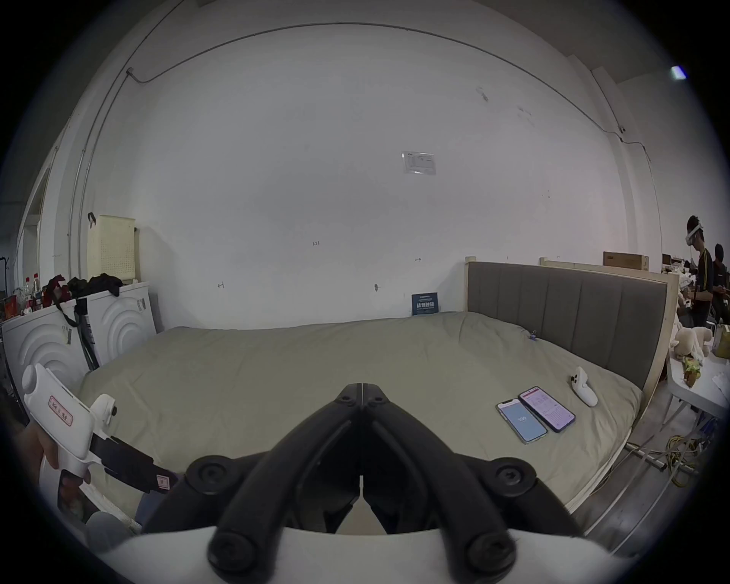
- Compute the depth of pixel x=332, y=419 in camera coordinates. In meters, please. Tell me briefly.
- From the lens, pixel x=332, y=419 is about 0.07 m away.
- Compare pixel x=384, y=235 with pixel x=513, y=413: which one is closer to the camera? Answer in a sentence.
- Comparing how far pixel x=384, y=235 and pixel x=513, y=413 are from the camera, the nearer is pixel x=513, y=413.
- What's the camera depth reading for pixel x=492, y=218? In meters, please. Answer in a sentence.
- From where the picture was taken, pixel x=492, y=218 is about 1.31 m away.
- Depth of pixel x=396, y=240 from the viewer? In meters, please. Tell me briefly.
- Pixel x=396, y=240 appears at a camera distance of 1.25 m.
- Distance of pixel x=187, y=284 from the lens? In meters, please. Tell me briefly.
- The depth at pixel x=187, y=284 is 1.12 m.
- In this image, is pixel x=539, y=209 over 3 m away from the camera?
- No
